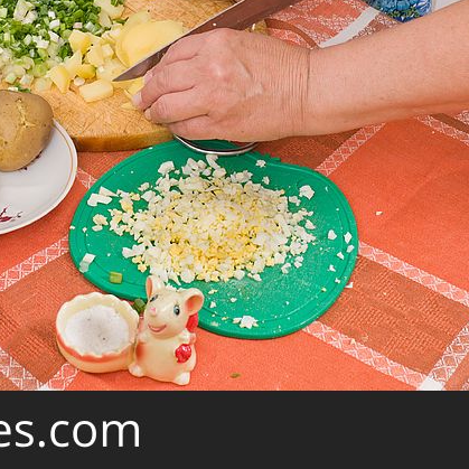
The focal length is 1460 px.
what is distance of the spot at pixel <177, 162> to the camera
1.27 meters, roughly.
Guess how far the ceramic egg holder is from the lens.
Roughly 1.07 meters.
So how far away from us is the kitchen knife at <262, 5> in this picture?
Looks like 1.37 meters.
